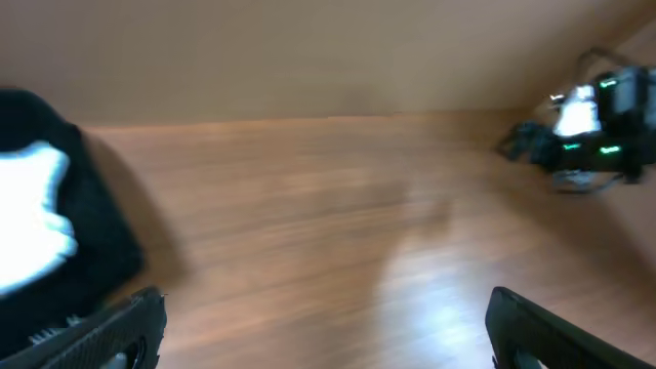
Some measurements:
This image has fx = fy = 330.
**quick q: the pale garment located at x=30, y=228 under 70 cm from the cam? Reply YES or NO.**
YES

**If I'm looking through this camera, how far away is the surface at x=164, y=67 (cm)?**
approx. 49.3 cm

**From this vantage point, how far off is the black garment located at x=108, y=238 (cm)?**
approx. 35.3 cm

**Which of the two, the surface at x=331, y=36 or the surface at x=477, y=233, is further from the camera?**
the surface at x=477, y=233

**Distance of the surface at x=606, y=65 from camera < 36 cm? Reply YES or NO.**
NO

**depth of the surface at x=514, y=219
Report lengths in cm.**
approx. 71.1 cm

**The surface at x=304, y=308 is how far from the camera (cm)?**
approx. 49.8 cm

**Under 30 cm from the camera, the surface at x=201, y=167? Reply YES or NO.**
NO

